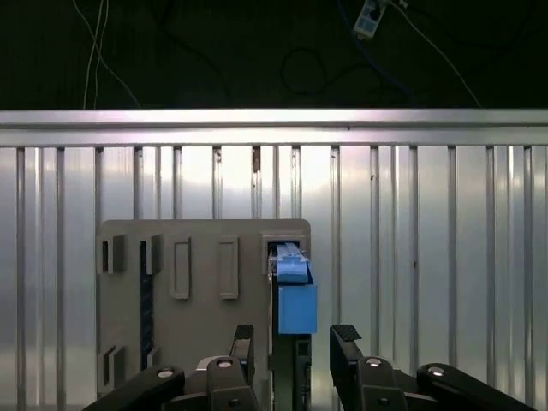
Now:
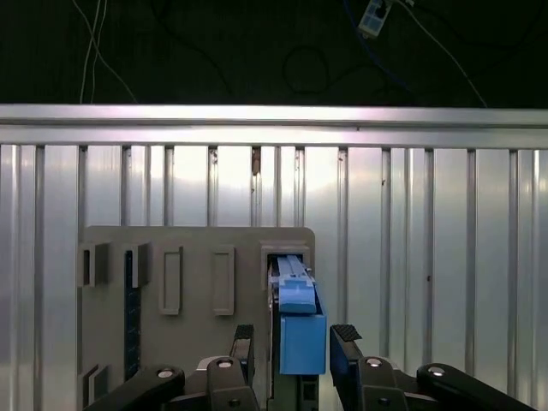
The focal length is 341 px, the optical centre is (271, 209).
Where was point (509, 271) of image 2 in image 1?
[488, 257]
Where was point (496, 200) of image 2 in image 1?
[474, 192]
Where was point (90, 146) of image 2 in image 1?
[105, 148]
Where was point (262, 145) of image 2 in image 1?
[261, 145]
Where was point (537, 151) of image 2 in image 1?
[511, 147]
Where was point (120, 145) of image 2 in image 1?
[132, 146]
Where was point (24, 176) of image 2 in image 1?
[46, 176]
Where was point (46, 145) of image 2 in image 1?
[66, 147]
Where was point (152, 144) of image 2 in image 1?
[162, 145]
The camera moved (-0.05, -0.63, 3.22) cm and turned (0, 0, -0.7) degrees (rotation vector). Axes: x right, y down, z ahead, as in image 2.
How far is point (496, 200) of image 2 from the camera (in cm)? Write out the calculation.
Same point in image 1: (474, 192)
Lens distortion: small
Corrected for the turn = (474, 192) rotated by (0, 0, 0.7) degrees = (474, 194)
Parallax in x = 474 - 496 = -22 px
Pixels from centre = 474 - 271 = 203 px
Depth = (focal length × move right - pixels from centre × move ahead) / parallax = (341 × (-0.05) - 203 × 3.22) / (-22) = (-17.05 - 653.66) / (-22) = -670.71 / (-22) = 30.5 cm
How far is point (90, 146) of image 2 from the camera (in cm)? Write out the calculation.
Same point in image 1: (105, 148)
Lens distortion: small
Corrected for the turn = (105, 148) rotated by (0, 0, 0.7) degrees = (106, 146)
Parallax in x = 106 - 90 = 16 px
Pixels from centre = 106 - 271 = -165 px
Depth = (focal length × move right - pixels from centre × move ahead) / parallax = (341 × (-0.05) - (-165) × 3.22) / 16 = (-17.05 - (-531.3)) / 16 = 514.25 / 16 = 32.1 cm
